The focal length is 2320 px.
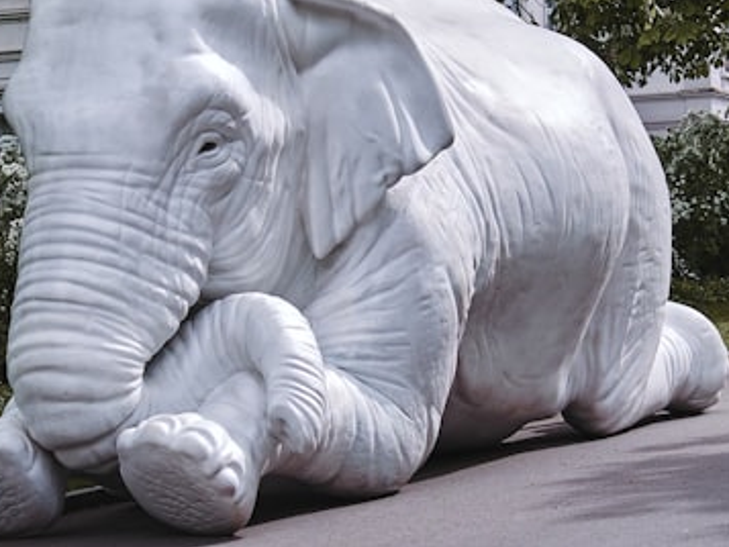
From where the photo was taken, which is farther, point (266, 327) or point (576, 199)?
point (576, 199)

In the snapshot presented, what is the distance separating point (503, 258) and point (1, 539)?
297 centimetres

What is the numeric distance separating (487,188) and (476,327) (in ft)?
2.38

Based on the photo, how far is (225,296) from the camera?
33.7ft

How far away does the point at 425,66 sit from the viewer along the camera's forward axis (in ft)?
35.5

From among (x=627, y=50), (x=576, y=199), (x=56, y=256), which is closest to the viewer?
(x=56, y=256)

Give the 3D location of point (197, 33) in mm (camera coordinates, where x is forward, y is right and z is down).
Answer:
(10231, -739, -1061)

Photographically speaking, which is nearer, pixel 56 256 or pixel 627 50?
pixel 56 256

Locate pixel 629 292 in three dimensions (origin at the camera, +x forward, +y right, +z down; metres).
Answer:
(13.11, 1.47, 0.11)

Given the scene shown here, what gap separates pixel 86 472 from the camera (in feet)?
32.7

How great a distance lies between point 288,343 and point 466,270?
1556 mm

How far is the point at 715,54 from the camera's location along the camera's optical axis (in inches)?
1505

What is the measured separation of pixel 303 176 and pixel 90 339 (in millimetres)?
1532

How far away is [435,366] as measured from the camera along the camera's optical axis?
35.3 feet

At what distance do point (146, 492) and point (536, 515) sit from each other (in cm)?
177

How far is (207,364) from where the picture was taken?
1002cm

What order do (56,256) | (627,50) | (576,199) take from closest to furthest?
1. (56,256)
2. (576,199)
3. (627,50)

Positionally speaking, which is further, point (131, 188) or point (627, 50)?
point (627, 50)

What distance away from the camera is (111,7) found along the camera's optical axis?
10.2 metres

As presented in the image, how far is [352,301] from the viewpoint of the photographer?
10621 mm

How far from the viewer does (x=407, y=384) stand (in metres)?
10.7

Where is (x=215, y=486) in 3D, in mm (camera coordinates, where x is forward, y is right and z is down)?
(9474, -607, 868)

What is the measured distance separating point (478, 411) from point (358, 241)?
1.81 meters
